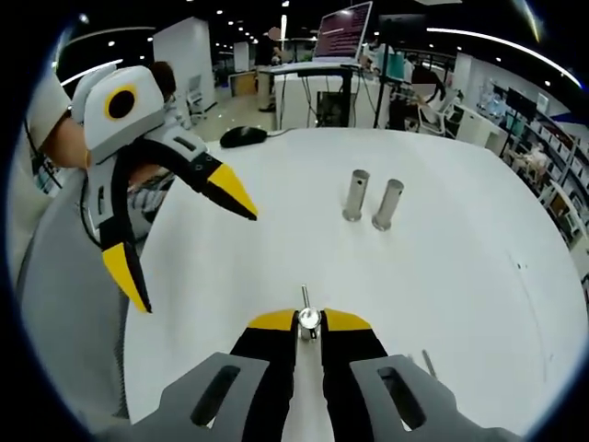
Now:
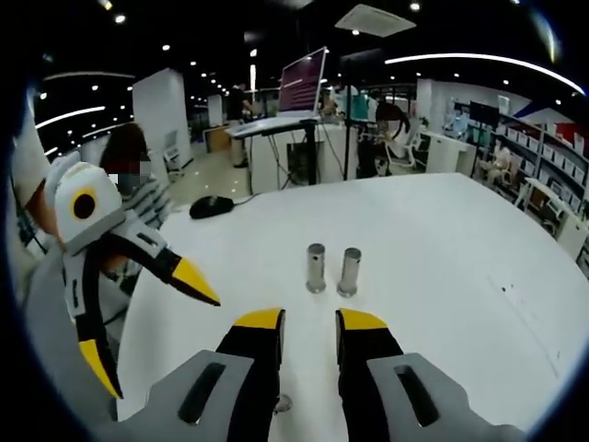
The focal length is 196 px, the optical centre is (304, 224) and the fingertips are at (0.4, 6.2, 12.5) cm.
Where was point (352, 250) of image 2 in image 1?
[394, 182]
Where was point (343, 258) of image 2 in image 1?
[385, 188]
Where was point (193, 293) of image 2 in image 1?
[229, 203]
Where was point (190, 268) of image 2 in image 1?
[230, 174]
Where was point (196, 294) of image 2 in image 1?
[232, 204]
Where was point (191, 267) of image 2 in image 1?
[231, 173]
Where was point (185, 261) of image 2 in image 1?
[225, 167]
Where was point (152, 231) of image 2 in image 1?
[191, 135]
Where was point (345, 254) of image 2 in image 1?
[388, 185]
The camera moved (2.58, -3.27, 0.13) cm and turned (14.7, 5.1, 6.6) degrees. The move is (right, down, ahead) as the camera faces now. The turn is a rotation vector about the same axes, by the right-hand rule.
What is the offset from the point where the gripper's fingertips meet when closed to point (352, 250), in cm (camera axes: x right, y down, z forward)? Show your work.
Same point in image 1: (394, 182)
Lens distortion: too large to triangulate
Depth by eye ≈ 20.6 cm
Right of the camera ≈ 5.2 cm
Down from the camera ≈ 2.8 cm
Offset = (right, down, depth) − fingertips = (5.2, 2.8, 20.6) − (0.4, 6.2, 12.5) = (4.8, -3.4, 8.1) cm
Between the fingers? no
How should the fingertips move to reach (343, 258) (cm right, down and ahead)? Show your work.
Same point in image 1: (385, 188)
Lens distortion: too large to triangulate
Depth by eye ≈ 20.9 cm
Right of the camera = (x − centre x) × depth ÷ focal length = (343 − 304) × 20.9 ÷ 196 = 4.2 cm
Down from the camera = (y − centre y) × depth ÷ focal length = (258 − 224) × 20.9 ÷ 196 = 3.6 cm
Offset = (right, down, depth) − fingertips = (4.2, 3.6, 20.9) − (0.4, 6.2, 12.5) = (3.8, -2.6, 8.4) cm
Between the fingers? no
